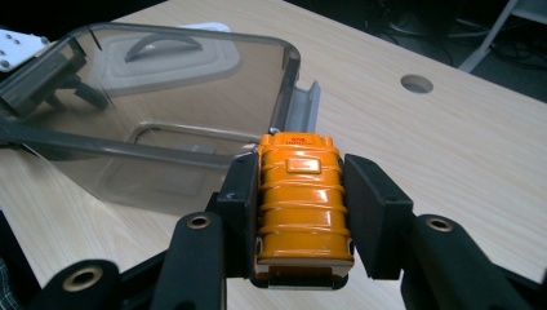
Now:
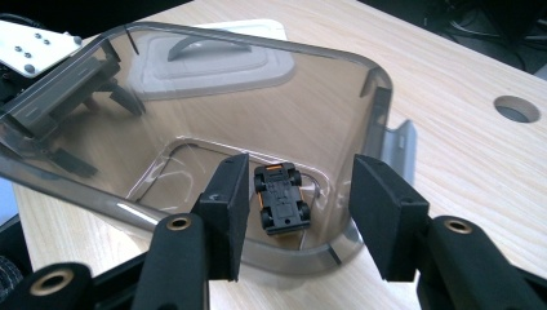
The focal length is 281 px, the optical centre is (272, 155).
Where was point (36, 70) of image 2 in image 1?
[10, 65]
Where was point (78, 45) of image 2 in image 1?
[44, 45]
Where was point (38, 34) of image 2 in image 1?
[8, 35]
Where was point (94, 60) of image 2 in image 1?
[62, 55]
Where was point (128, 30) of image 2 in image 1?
[91, 29]
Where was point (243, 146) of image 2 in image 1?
[197, 125]
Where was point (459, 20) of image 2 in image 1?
[396, 22]
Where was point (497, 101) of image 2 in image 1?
[403, 79]
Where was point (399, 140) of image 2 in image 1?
[309, 96]
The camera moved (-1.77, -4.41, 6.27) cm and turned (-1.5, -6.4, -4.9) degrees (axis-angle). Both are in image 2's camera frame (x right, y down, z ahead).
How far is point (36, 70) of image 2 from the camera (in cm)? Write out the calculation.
Same point in image 1: (10, 65)
Lens distortion: small
With the camera's turn undone = (10, 65) rotated by (1.5, 6.4, 4.9) degrees = (69, 46)
Parallax in x = 69 - 36 = 33 px
Pixels from centre = 69 - 272 = -203 px
Depth = (focal length × move right - pixels from centre × move ahead) / parallax = (281 × (-1.77) - (-203) × 6.27) / 33 = (-497.37 - (-1272.81)) / 33 = 775.44 / 33 = 23.5 cm
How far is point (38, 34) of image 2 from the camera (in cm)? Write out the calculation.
Same point in image 1: (8, 35)
Lens distortion: small
With the camera's turn undone = (8, 35) rotated by (1.5, 6.4, 4.9) degrees = (69, 18)
Parallax in x = 69 - 38 = 31 px
Pixels from centre = 69 - 272 = -203 px
Depth = (focal length × move right - pixels from centre × move ahead) / parallax = (281 × (-1.77) - (-203) × 6.27) / 31 = (-497.37 - (-1272.81)) / 31 = 775.44 / 31 = 25.0 cm
